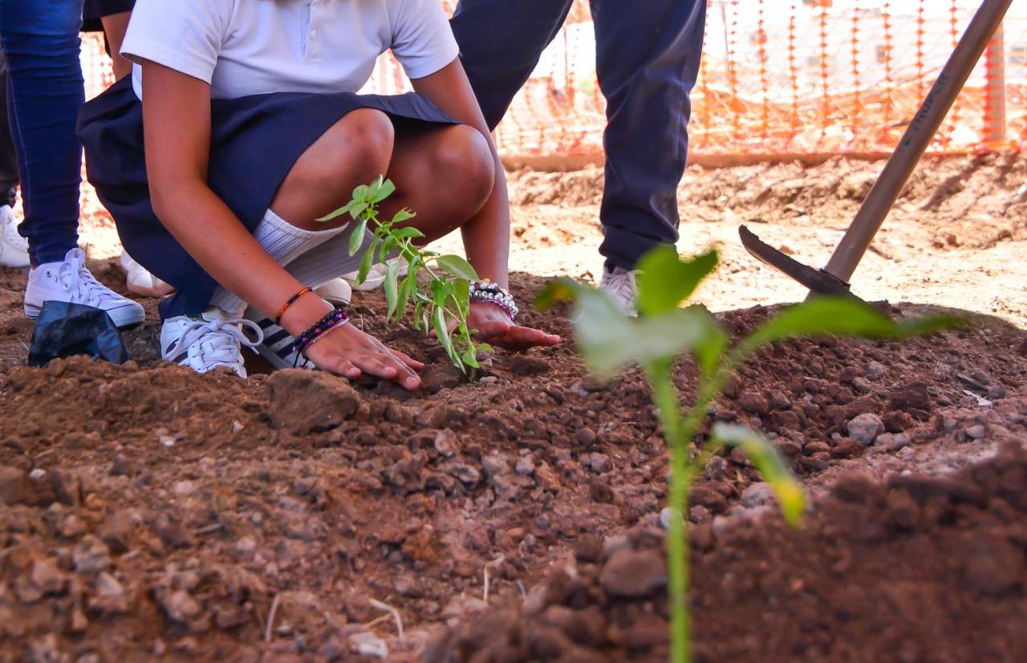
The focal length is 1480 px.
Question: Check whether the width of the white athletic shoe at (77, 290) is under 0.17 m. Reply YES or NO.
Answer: YES

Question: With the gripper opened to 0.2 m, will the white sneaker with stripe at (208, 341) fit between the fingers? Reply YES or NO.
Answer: YES

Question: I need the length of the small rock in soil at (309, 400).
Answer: Roughly 0.13 m at its longest.

